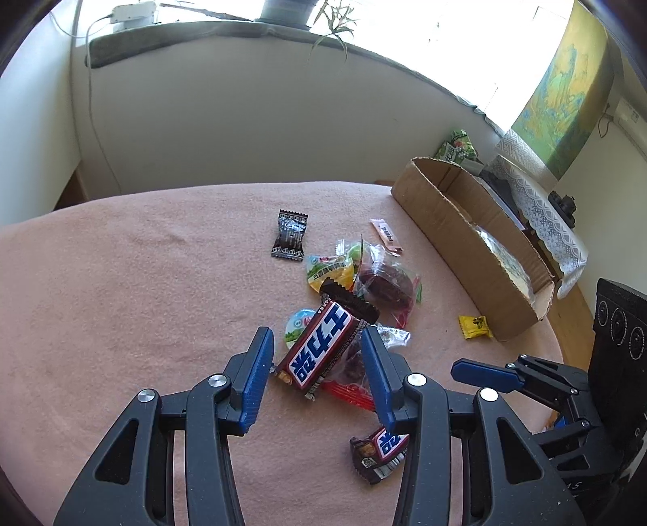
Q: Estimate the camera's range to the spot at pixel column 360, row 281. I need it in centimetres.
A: The camera is 19.2 cm from the spot at pixel column 360, row 281.
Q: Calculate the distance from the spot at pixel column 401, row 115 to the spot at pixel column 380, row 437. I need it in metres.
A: Close to 0.821 m.
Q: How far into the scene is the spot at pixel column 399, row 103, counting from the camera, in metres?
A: Its depth is about 0.611 m.
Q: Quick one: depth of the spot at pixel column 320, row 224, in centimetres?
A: The spot at pixel column 320, row 224 sits about 25.5 cm away.
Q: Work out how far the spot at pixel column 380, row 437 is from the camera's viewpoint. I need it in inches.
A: 5.1 in.
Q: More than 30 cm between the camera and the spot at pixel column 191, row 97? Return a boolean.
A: true
